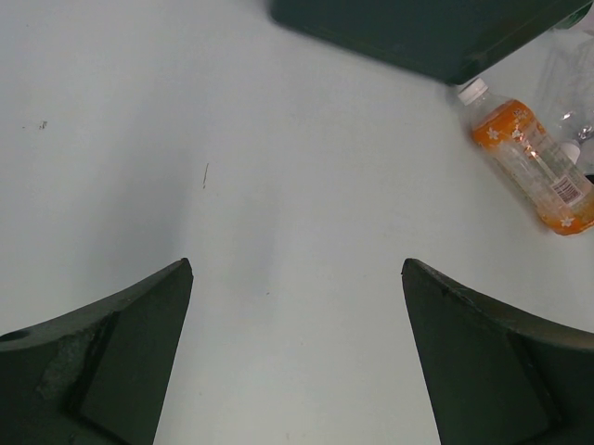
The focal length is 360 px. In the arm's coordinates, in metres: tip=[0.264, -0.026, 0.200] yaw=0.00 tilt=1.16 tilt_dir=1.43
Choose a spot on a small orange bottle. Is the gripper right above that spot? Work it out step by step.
Small orange bottle: pixel (506, 127)
Going straight down, the gripper lands at: (234, 296)
Error right in the image ≈ 0.290 m
Error up in the image ≈ 0.186 m
Image right, in the arm's axes = (cos(yaw), sin(yaw)) = (cos(0.00), sin(0.00)) = (1.000, 0.000)
Image up, in the arm's axes = (-sin(yaw), cos(yaw)) = (0.000, 1.000)
Move = error right × image right + error up × image up = 0.290 × (1.000, 0.000) + 0.186 × (0.000, 1.000) = (0.290, 0.186) m
Target = tip + move = (0.264, -0.026) + (0.290, 0.186) = (0.554, 0.160) m
Distance to move = √(0.290² + 0.186²) = 0.345 m
Lined up (within 0.02 m)? 0.345 ≥ 0.02, so no
